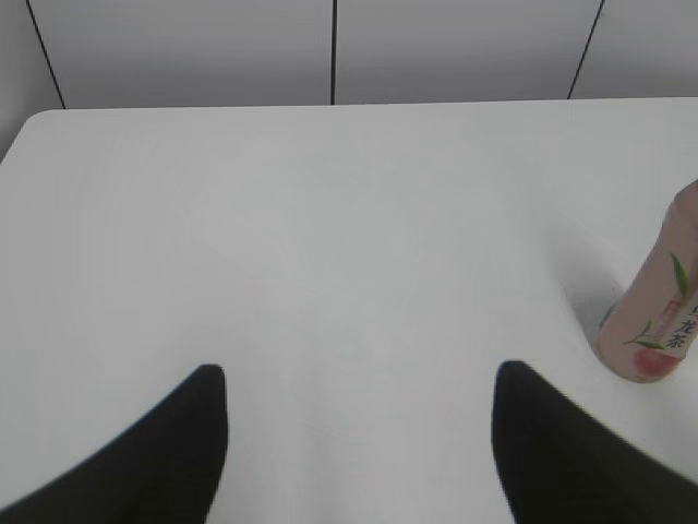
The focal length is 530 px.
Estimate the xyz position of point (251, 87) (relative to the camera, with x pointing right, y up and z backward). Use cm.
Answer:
(-13.2, 21.2, -72.9)

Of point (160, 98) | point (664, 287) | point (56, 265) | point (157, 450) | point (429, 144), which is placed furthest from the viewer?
point (160, 98)

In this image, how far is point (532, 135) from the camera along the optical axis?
2.117 feet

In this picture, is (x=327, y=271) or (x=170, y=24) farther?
(x=170, y=24)

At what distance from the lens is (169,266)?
0.466 meters

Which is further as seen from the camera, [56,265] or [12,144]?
[12,144]

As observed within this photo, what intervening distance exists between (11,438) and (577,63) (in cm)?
76.7

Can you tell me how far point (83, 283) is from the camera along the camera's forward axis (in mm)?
449

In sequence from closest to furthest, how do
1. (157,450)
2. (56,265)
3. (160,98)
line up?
(157,450), (56,265), (160,98)

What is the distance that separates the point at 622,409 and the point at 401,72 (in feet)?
1.690

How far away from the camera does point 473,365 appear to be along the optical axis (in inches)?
15.73

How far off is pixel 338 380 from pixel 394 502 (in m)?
0.091

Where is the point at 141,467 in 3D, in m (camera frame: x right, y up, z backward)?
(-0.032, -0.034, -0.083)

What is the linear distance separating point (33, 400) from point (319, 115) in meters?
0.439

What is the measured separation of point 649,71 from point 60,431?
0.827 m

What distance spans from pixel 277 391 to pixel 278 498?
0.074 meters

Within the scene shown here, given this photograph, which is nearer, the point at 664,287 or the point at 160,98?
the point at 664,287

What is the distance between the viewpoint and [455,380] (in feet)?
1.278

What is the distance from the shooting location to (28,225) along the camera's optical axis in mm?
501

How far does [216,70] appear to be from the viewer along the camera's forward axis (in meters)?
0.709

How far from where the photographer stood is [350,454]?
34.6 centimetres

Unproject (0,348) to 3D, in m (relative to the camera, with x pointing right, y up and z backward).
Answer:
(-0.257, -0.077, -0.400)

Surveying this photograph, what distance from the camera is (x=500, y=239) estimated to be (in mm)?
504
